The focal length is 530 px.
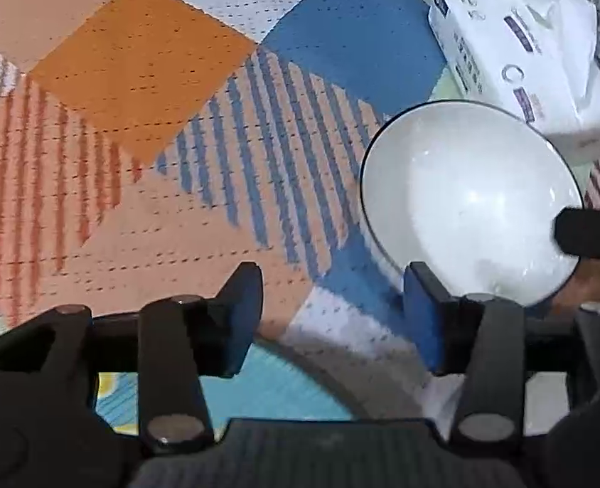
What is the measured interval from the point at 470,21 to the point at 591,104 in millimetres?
96

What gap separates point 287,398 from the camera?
0.710 feet

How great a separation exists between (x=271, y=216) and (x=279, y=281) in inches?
1.52

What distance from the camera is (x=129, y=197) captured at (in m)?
0.29

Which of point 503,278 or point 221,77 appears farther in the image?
point 221,77

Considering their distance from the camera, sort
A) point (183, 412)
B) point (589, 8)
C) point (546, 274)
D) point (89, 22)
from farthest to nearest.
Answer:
1. point (89, 22)
2. point (589, 8)
3. point (546, 274)
4. point (183, 412)

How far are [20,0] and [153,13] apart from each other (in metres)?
0.12

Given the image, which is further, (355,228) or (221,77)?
(221,77)

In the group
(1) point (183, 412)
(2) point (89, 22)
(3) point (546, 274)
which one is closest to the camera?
(1) point (183, 412)

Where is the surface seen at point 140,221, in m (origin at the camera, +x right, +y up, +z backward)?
(-0.089, 0.011, -0.287)

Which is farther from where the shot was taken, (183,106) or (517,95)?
(183,106)

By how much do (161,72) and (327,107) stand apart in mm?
113

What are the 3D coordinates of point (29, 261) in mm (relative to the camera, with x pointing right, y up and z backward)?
(-151, -15, -270)

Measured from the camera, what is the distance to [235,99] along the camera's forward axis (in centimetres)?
32.7

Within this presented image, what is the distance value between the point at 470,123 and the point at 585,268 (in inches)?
4.80

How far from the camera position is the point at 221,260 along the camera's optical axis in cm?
28.3

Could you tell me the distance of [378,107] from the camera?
334 millimetres

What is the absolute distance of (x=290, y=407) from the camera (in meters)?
0.22

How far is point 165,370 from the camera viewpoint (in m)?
0.08

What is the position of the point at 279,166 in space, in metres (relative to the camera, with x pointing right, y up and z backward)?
(-0.012, 0.045, -0.310)

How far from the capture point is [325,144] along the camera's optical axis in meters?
0.32

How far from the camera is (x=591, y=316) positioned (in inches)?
3.55

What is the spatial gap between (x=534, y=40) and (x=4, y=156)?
345mm
